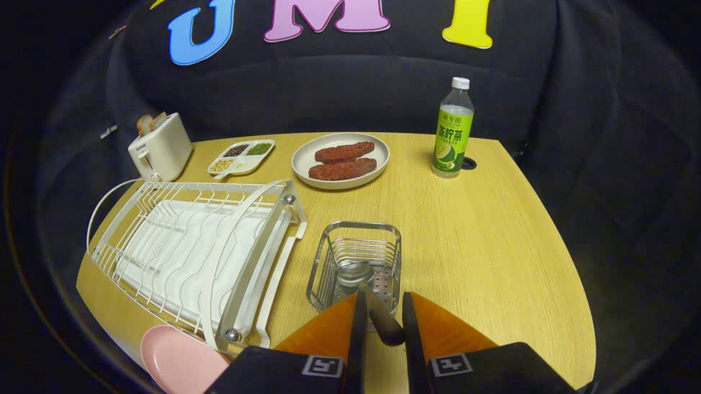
From the viewpoint of this photo, the wooden bench at pixel (496, 250) is 28 centimeters away.
The estimated depth of the white dish rack at pixel (200, 250) from the camera is 30 centimeters.
Pixel (519, 275) has a depth from the camera of 24 centimeters.
The vector from the white dish rack at pixel (200, 250) to pixel (322, 70) has a length of 56 centimeters.
The wooden bench at pixel (496, 250) and pixel (322, 320) sit about 28 centimeters from each other.
Of pixel (391, 150) and pixel (322, 320), the one sitting further away is pixel (391, 150).
The scene depth at pixel (293, 256) is 30 centimeters.
